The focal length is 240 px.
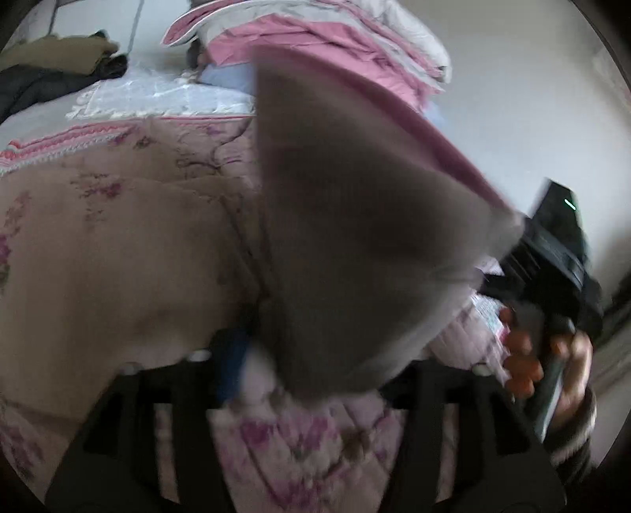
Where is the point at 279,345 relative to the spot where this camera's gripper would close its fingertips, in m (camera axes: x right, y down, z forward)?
(-0.017, 0.021, 0.010)

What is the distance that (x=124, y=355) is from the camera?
103 mm

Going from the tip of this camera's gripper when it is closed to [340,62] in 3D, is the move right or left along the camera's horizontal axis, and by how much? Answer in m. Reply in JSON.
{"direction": "right", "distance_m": 0.087}

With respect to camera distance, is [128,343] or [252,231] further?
[252,231]

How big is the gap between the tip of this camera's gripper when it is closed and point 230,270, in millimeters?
70

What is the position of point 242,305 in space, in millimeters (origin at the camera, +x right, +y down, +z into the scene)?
(-43, 34, 155)

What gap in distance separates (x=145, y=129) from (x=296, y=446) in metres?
0.370

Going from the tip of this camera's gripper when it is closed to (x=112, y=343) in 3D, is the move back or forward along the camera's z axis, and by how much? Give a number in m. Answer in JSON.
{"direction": "back", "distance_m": 0.028}

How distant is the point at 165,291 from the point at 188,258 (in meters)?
0.032

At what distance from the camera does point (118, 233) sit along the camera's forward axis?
149 millimetres

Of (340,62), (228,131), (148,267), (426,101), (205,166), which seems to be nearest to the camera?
(148,267)

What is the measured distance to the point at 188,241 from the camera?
172mm

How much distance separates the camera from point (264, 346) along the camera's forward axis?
0.455 feet

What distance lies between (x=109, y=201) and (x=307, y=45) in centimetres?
55.6

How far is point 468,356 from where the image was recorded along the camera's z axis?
21.4 cm

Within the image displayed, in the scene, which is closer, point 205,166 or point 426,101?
point 205,166

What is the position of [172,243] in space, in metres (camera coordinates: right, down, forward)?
(-0.103, -0.007, 0.166)

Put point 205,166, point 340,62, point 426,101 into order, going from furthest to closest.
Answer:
point 426,101
point 340,62
point 205,166

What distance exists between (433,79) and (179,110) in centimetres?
76.3

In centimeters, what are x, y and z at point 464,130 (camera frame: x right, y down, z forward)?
(102.9, -80.1, 119.9)

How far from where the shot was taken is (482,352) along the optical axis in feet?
0.730

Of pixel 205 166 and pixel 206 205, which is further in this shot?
pixel 205 166

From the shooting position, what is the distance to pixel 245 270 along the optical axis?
6.78 inches

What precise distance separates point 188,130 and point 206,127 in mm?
40

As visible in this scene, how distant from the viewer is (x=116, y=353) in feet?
0.332

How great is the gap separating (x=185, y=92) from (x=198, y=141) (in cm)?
27.0

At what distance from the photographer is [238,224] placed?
7.77 inches
